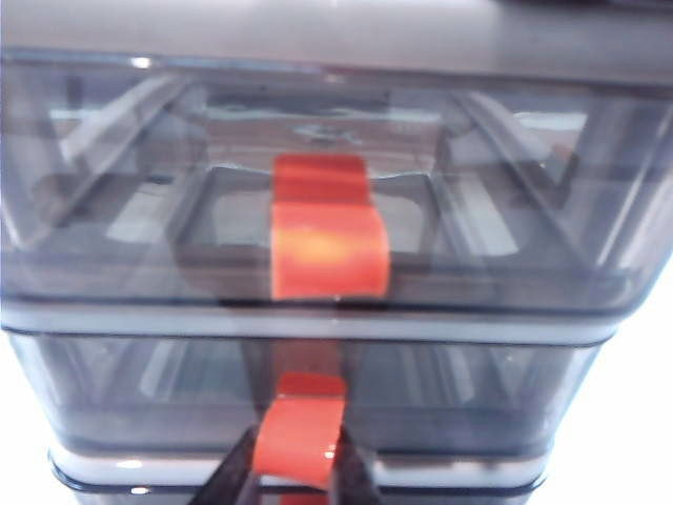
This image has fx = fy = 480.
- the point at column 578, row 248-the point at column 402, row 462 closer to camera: The point at column 578, row 248.
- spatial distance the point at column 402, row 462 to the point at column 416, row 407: 20 mm.
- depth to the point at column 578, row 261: 81 mm.
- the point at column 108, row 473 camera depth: 105 mm.
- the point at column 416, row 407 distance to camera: 102 mm.
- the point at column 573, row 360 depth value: 96 mm.
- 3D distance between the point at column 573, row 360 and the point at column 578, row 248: 29 mm.
